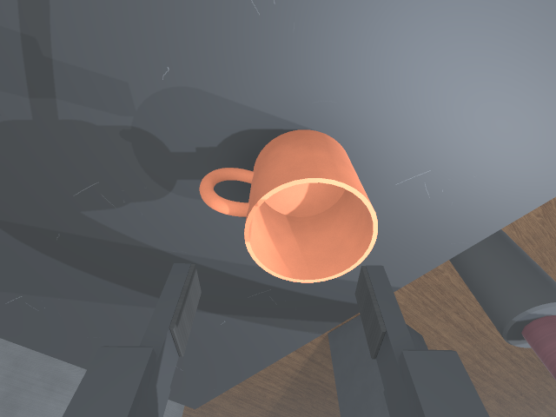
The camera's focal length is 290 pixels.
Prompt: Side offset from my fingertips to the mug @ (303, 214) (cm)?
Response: 2.3 to the right

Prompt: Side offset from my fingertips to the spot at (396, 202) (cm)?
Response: 11.2 to the right

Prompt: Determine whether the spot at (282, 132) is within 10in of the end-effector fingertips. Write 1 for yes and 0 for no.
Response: 1

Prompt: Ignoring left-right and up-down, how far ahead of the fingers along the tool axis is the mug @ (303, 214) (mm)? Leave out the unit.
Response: 131

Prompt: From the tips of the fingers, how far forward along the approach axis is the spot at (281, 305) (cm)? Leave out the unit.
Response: 13.3

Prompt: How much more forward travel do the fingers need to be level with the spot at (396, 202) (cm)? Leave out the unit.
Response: 13.6

